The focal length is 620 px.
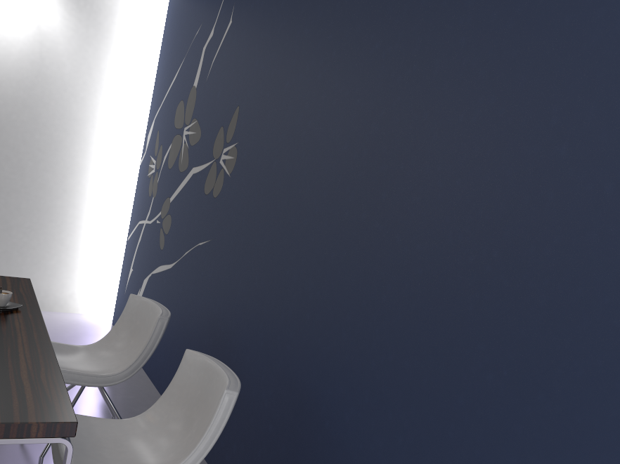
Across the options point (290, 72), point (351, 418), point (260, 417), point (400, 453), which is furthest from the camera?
point (290, 72)

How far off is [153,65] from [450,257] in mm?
4920

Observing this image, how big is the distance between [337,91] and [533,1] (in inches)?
43.0

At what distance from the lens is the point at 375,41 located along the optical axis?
8.27ft

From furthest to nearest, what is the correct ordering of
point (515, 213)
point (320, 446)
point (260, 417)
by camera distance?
point (260, 417)
point (320, 446)
point (515, 213)

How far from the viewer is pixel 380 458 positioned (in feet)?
6.93

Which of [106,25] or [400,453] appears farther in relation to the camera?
[106,25]

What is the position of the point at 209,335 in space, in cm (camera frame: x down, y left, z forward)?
(61, 59, 369)

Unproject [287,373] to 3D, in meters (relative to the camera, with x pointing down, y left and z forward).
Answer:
(0.63, 0.10, 2.78)

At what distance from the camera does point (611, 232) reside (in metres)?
1.47

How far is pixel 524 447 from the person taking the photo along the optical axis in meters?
1.60

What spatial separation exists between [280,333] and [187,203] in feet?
6.01

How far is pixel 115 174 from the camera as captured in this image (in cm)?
610

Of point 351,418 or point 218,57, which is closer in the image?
point 351,418

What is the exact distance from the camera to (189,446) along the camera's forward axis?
7.67ft

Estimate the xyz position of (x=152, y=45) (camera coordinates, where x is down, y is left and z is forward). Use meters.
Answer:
(-1.81, 1.52, 6.09)

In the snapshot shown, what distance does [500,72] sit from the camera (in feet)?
6.12

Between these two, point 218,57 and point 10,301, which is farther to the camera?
point 218,57

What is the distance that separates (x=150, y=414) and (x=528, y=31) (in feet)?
6.76

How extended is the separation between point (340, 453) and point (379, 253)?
0.76 meters

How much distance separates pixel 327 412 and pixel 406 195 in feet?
3.00

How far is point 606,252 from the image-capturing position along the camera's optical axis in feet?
4.82

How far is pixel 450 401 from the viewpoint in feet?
6.09
